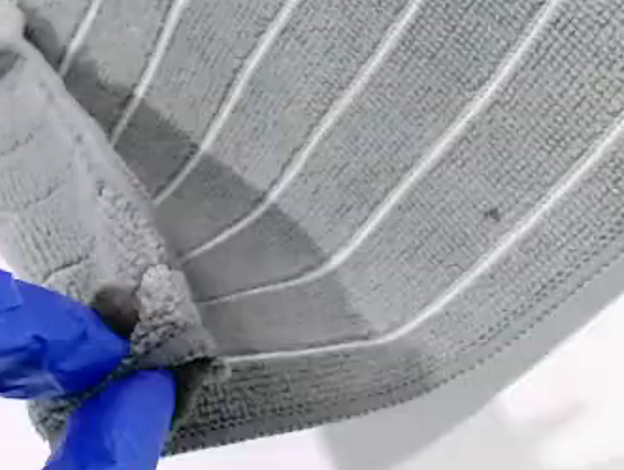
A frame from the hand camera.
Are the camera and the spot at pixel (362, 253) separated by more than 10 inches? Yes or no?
no
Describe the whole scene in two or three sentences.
A grey, textured cloth with pale stripes fills most of the view, lying on a white surface. At the lower left, two blue fingertips pinch a folded part of it. A shadow falls across the cloth next to the fold.
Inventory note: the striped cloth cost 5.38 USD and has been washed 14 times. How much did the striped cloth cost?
5.38 USD
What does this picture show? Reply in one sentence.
Two blue gripper fingertips are pinching the folded edge of a grey striped cloth on a white surface.
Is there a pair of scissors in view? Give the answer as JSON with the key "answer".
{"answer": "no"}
